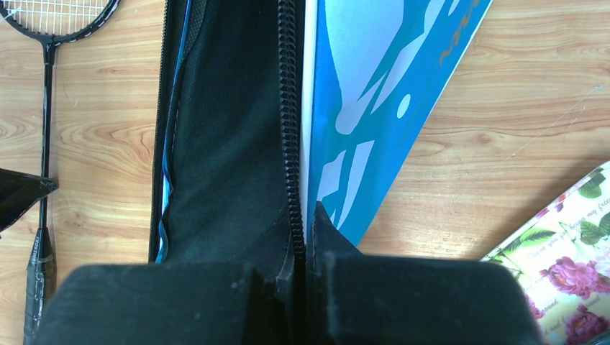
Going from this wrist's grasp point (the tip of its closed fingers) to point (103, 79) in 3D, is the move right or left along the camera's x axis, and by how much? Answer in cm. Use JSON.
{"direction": "left", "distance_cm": 20.9}

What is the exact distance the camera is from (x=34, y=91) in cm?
35.5

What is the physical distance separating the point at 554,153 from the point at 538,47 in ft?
0.270

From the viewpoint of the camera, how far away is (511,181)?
0.247 meters

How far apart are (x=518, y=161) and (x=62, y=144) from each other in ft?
1.519

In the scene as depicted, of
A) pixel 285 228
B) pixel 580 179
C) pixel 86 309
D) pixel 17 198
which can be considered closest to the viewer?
pixel 86 309

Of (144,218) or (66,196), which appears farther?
(66,196)

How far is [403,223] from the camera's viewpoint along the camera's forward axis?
0.271 meters

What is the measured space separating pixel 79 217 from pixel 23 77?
0.176 meters

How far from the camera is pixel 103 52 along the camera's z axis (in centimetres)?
32.8

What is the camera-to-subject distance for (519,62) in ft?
0.779

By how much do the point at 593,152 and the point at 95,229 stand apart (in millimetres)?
483

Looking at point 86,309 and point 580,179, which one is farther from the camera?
point 580,179

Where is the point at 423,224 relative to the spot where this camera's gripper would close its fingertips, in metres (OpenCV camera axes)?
(0.111, 0.029, 0.118)

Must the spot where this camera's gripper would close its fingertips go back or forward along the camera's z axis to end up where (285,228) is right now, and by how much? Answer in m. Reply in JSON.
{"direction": "back", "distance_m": 0.047}

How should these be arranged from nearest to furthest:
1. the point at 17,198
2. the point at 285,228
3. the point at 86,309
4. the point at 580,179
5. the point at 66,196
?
the point at 86,309 → the point at 285,228 → the point at 580,179 → the point at 17,198 → the point at 66,196

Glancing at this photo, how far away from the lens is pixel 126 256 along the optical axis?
34.7 centimetres

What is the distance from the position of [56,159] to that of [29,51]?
127 millimetres

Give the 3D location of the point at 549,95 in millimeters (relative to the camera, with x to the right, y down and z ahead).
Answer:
(190, -58, 235)

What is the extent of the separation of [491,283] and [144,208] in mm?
359

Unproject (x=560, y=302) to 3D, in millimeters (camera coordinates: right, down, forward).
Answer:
(205, 105, 242)

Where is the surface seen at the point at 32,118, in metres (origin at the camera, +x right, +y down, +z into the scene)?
(-0.318, -0.062, 0.360)

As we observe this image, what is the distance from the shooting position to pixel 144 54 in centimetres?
31.6

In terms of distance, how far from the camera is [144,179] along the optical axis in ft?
1.085

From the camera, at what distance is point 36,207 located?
1.223 feet

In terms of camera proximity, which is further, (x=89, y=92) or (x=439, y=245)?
(x=89, y=92)

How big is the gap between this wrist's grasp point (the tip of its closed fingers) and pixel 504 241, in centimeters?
19.2
